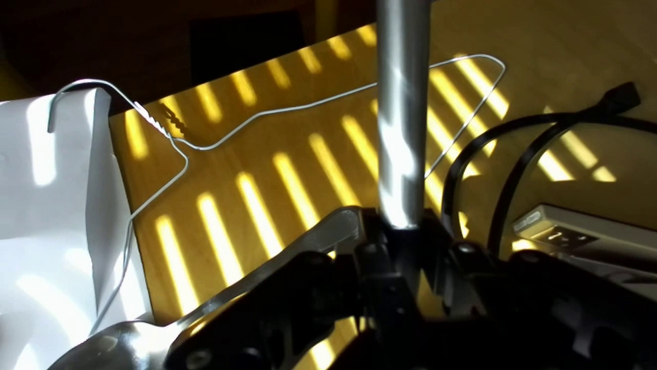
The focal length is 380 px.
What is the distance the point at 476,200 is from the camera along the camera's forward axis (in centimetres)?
25.3

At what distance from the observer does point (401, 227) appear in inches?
5.87

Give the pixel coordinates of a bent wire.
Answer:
(303, 107)

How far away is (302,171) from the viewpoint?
0.257 meters

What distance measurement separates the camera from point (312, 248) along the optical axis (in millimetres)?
232

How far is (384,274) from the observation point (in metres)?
0.107

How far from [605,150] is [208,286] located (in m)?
0.289

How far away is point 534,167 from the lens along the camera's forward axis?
0.870 ft

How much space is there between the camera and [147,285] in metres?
0.222

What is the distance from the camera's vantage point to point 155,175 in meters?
0.252

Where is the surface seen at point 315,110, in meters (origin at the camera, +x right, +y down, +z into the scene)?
(-0.011, -0.057, 0.280)

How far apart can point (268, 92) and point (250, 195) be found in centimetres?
8.6

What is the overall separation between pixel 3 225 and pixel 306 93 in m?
0.203

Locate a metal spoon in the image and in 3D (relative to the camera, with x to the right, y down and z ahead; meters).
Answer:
[118, 341], at (-0.112, 0.081, 0.198)

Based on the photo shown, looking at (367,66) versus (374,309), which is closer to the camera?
(374,309)

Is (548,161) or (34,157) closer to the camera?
(34,157)

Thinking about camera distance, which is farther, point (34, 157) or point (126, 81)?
point (126, 81)

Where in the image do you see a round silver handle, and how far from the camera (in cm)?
[403,118], 13.1 cm

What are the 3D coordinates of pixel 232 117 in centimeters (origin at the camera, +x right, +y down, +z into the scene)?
(-7.2, -5.1, 27.5)

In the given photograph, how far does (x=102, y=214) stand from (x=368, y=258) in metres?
0.185
